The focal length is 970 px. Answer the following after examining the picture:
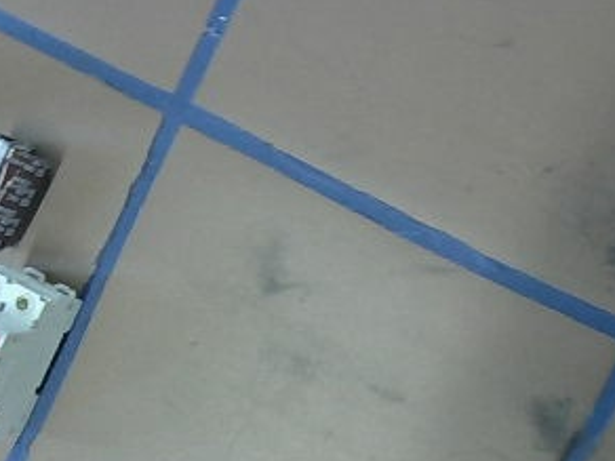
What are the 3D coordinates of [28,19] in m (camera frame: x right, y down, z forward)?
(-0.138, -0.103, 0.495)

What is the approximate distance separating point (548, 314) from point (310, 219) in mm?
120

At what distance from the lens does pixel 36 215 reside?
490 mm

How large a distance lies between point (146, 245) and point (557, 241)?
19.6cm

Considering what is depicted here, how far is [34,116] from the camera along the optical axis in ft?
1.616

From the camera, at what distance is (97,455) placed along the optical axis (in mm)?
481

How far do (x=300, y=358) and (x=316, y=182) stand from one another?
85 mm

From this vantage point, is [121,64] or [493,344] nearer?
[493,344]

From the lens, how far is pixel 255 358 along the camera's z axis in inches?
18.46

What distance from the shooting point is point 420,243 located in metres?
0.458

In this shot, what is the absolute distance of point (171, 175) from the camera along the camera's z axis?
479mm

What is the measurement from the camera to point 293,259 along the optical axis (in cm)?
46.8

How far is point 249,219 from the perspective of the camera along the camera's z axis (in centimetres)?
47.2

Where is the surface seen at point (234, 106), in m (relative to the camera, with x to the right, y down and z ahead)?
(-0.035, -0.059, 0.475)

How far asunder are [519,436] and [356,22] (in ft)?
0.685

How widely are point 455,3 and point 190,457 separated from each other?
251mm

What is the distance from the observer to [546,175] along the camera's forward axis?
44.9 centimetres

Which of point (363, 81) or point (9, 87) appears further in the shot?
point (9, 87)

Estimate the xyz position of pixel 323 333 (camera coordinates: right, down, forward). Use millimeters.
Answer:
(8, 49, 464)

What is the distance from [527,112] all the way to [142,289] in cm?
20.2
